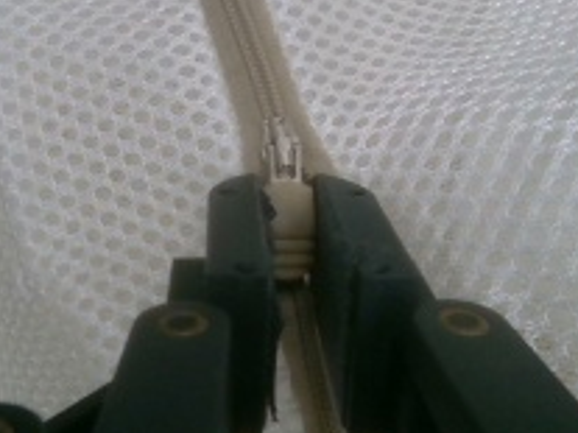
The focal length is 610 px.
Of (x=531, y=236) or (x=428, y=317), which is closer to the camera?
(x=428, y=317)

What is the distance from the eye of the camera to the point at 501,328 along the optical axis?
2.79 inches

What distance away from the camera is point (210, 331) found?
6.7 centimetres

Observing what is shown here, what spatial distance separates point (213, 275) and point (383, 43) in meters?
0.089

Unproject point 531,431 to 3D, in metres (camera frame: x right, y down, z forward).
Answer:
(0.021, 0.019, 0.057)

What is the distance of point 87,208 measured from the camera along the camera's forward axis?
107 mm

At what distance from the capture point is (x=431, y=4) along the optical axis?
0.148 metres

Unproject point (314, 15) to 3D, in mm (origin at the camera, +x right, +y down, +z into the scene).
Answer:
(6, -47, 141)

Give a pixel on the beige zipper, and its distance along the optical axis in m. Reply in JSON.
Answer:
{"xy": [224, 1], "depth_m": 0.120}

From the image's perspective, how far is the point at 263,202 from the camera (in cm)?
9.5

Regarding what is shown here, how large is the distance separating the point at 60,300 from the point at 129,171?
0.087 ft

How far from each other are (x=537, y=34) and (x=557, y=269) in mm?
53

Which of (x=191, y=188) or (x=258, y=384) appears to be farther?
(x=191, y=188)

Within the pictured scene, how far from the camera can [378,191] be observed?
0.119m

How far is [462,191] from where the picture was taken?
0.422 ft

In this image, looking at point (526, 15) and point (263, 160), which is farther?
point (526, 15)

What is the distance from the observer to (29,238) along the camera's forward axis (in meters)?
0.108

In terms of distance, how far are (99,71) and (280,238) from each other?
0.158 feet
